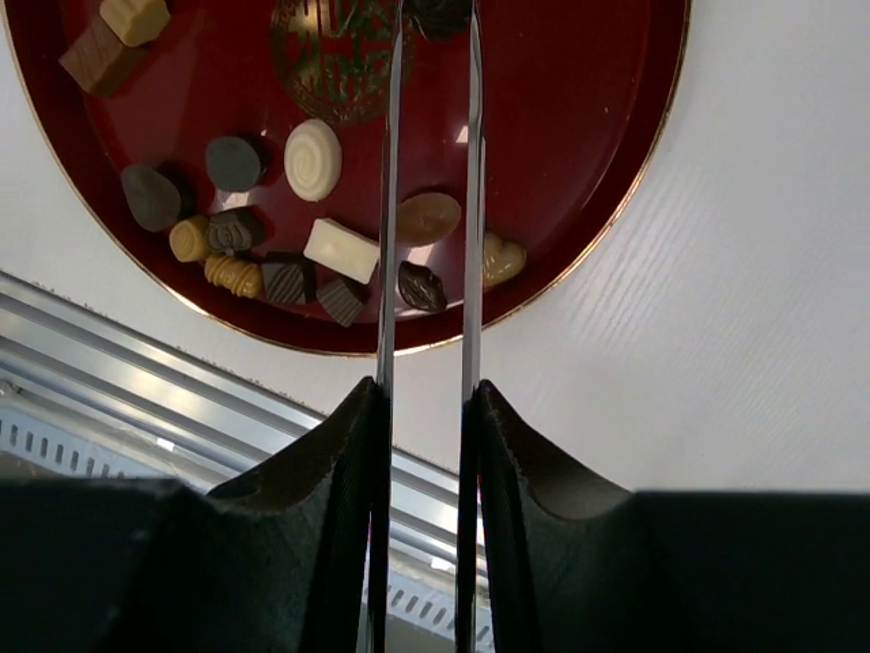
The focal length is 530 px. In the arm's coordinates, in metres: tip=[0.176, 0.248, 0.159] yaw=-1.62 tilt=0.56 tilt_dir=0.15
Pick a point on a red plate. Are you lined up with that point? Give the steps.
Red plate: pixel (581, 74)
Going straight down, the gripper lands at: (464, 274)
Error right in the picture: about 0.051 m
Error up in the picture: about 0.098 m
Picture right, in the arm's axes = (cos(yaw), sin(yaw)) = (cos(-1.62), sin(-1.62)) = (-0.049, -0.999)
Picture up, in the arm's axes = (-sin(yaw), cos(yaw)) = (0.999, -0.049)
Move = error right * picture right + error up * picture up = 0.051 * (-0.049, -0.999) + 0.098 * (0.999, -0.049) = (0.095, -0.056) m
Target = tip + move = (0.176, 0.248) + (0.095, -0.056) = (0.271, 0.192) m
Length of the move = sqrt(0.095^2 + (-0.056)^2) = 0.110 m
Lined up (within 0.02 m)? 0.110 >= 0.02, so no
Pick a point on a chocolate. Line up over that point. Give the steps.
Chocolate: pixel (422, 289)
Going straight down, the gripper lands at: (464, 274)
Error right in the picture: about -0.022 m
Error up in the picture: about -0.006 m
Picture right, in the arm's axes = (cos(yaw), sin(yaw)) = (cos(-1.62), sin(-1.62)) = (-0.049, -0.999)
Picture up, in the arm's axes = (-sin(yaw), cos(yaw)) = (0.999, -0.049)
Move = error right * picture right + error up * picture up = -0.022 * (-0.049, -0.999) + (-0.006) * (0.999, -0.049) = (-0.005, 0.022) m
Target = tip + move = (0.176, 0.248) + (-0.005, 0.022) = (0.171, 0.270) m
Length of the move = sqrt((-0.005)^2 + 0.022^2) = 0.023 m
Already lined up (within 0.02 m)? 0.023 >= 0.02, so no
